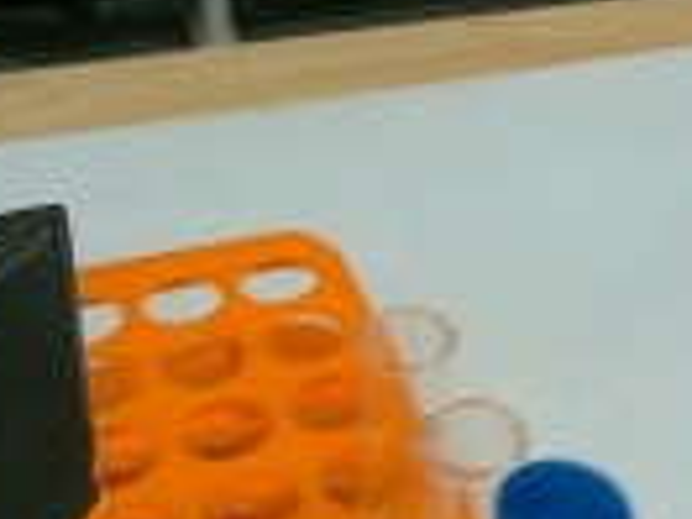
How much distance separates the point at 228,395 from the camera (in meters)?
0.25

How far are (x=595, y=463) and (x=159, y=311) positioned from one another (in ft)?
0.40

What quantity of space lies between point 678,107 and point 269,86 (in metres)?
0.17

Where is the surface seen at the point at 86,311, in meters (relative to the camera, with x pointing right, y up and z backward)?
(-0.059, -0.012, -0.280)

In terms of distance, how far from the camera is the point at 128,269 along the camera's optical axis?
28.4 cm

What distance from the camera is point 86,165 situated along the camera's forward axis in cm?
41.4

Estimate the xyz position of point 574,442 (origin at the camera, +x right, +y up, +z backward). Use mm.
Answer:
(60, -48, -296)

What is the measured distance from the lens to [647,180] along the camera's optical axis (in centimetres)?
39.7

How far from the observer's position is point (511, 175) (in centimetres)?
40.4

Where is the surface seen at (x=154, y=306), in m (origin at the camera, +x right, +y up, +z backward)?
(-0.049, -0.012, -0.318)

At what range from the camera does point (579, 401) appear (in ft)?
1.01

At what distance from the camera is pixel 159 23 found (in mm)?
1968

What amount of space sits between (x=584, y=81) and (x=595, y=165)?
0.07m

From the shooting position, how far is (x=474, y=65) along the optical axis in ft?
1.69

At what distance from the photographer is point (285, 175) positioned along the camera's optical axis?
0.41m
